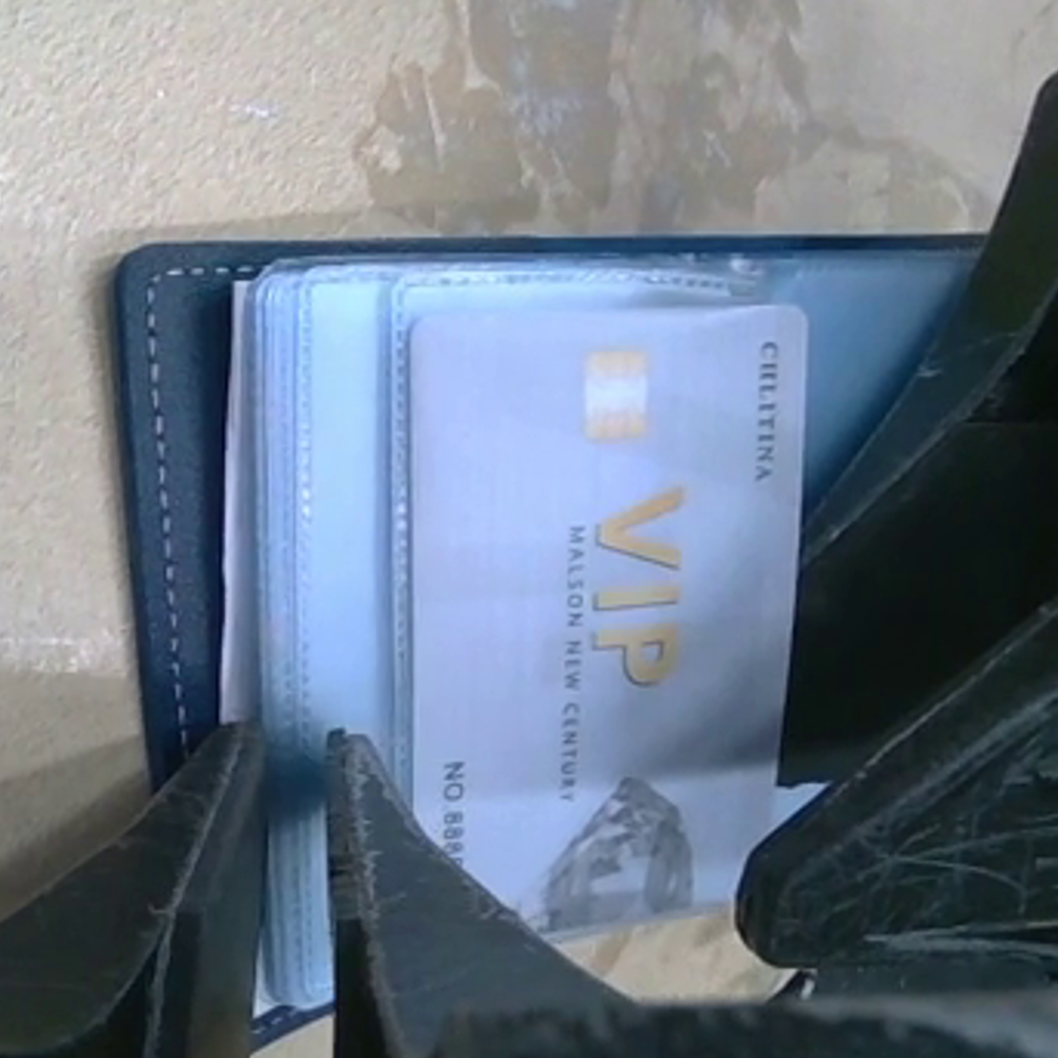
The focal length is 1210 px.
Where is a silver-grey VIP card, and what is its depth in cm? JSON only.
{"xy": [606, 458], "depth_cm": 15.4}
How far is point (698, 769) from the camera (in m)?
0.167
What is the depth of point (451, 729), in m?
0.156
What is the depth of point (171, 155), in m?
0.140
